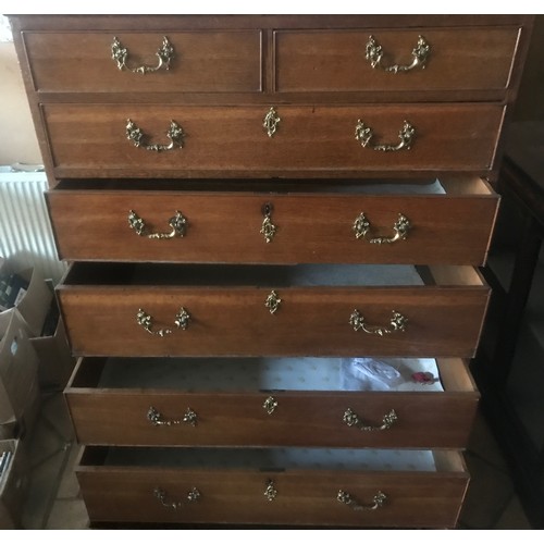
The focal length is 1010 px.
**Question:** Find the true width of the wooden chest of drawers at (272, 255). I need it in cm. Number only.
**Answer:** 120.2

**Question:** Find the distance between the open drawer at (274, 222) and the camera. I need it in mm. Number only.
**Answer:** 2335

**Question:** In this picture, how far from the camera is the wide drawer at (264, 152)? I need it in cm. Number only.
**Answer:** 228.9

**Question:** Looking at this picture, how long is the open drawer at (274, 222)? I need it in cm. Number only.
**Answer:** 101.9

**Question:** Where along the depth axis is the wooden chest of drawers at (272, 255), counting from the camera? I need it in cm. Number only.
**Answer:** 237.8

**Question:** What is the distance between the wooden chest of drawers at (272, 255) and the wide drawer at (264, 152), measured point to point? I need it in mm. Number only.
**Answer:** 248

